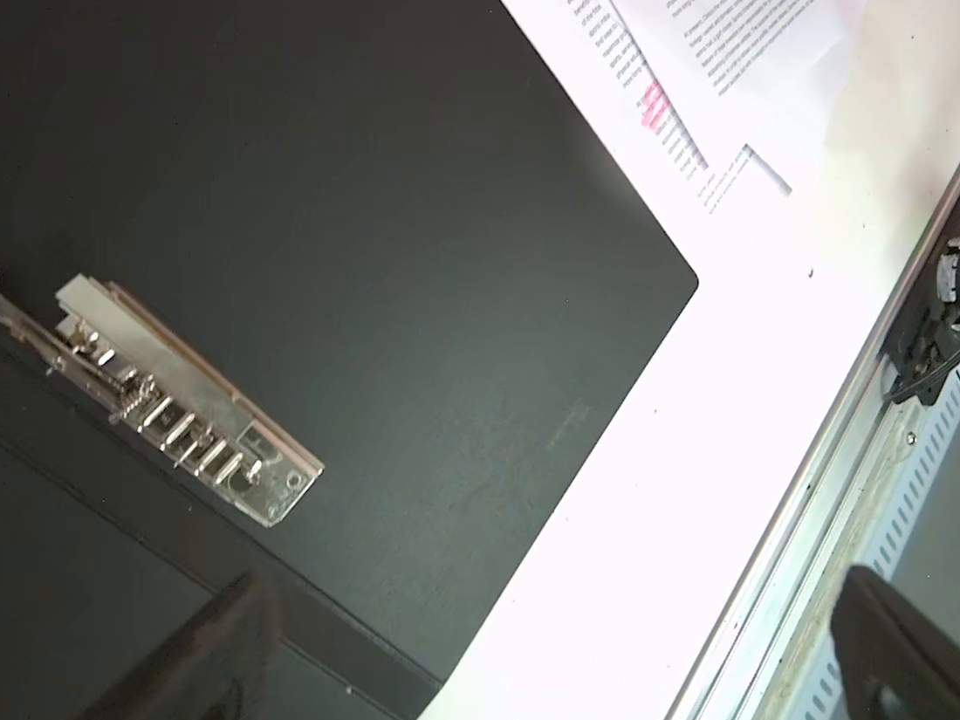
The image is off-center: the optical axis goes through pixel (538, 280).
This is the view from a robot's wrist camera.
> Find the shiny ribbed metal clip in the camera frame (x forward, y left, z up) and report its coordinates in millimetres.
[206, 136, -37]
